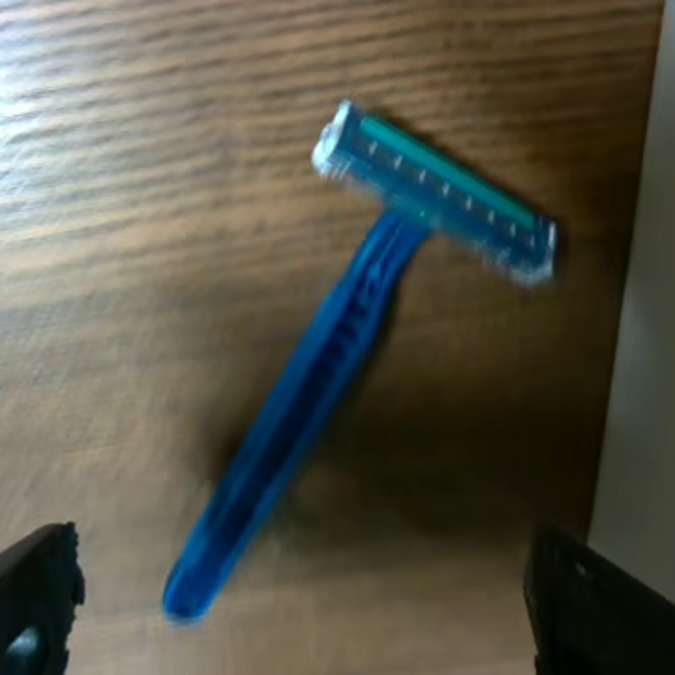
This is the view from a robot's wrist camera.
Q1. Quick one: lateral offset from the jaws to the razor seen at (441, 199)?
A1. 2.5 centimetres to the right

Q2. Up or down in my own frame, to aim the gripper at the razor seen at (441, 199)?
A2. up

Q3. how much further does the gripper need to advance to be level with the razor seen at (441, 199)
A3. 4.0 centimetres

